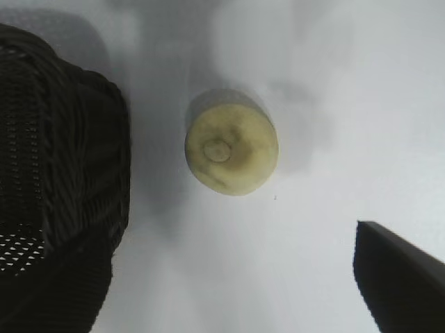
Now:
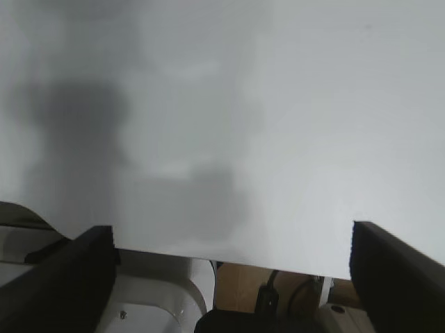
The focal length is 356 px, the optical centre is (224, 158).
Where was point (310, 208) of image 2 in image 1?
out of view
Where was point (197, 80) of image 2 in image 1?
out of view
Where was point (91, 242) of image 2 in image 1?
on the gripper
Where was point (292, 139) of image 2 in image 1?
out of view
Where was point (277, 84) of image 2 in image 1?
out of view
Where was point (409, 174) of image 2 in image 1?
out of view
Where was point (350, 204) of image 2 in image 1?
out of view
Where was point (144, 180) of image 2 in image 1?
out of view
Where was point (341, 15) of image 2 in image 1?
out of view
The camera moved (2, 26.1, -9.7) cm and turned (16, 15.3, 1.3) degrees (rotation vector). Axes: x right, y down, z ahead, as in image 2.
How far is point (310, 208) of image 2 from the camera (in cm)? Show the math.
In image 1: out of view, so can't triangulate
Estimated depth ≈ 30.7 cm
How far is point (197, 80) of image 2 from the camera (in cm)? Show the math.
In image 1: out of view, so can't triangulate
Estimated depth ≈ 31.5 cm
